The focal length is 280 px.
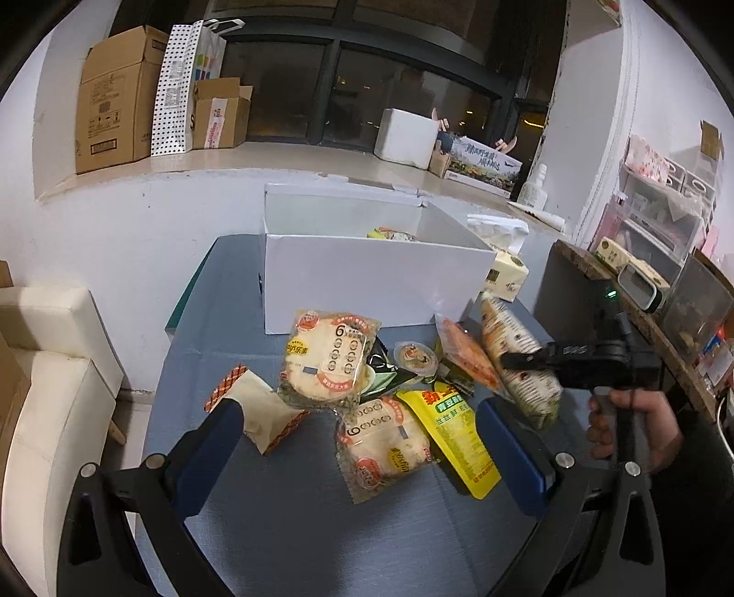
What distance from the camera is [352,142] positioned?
2.962 ft

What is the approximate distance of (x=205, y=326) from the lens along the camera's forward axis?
29.2cm

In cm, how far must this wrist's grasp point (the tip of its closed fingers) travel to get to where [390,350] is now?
20.0

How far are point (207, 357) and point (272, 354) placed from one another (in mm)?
70

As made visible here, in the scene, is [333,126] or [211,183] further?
[333,126]

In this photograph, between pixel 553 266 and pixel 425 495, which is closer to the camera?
pixel 425 495

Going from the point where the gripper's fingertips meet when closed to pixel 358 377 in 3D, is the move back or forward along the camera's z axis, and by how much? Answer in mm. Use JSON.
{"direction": "forward", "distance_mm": 95}

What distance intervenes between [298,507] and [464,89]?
51.46 inches

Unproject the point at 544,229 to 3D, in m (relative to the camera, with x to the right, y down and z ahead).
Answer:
(0.502, -0.243, 0.631)

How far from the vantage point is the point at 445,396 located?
253 mm

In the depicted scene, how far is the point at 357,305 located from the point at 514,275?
0.32 m

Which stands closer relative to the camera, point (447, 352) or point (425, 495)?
point (425, 495)

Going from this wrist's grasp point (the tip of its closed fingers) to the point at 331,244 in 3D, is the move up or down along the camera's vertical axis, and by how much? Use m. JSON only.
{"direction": "up", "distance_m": 0.103}

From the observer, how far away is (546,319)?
0.87 meters

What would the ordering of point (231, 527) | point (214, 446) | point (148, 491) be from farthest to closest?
point (231, 527)
point (214, 446)
point (148, 491)

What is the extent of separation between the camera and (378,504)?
0.19 metres

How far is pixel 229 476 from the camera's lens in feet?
0.58

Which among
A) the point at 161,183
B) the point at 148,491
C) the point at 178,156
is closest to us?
the point at 148,491

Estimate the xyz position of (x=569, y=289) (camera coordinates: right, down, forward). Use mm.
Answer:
(737, -103, 804)

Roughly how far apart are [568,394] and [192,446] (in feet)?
1.46

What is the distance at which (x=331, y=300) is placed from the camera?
301 mm

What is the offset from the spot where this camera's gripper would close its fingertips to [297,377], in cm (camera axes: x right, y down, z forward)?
(-5.4, 1.5, 10.1)

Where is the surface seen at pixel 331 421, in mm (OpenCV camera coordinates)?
(-27, 92, 239)

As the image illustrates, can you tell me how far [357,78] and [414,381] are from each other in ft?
3.35

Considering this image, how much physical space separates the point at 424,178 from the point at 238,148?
1.714 ft

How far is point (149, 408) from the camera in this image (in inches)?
28.64

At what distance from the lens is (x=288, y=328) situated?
0.31 meters
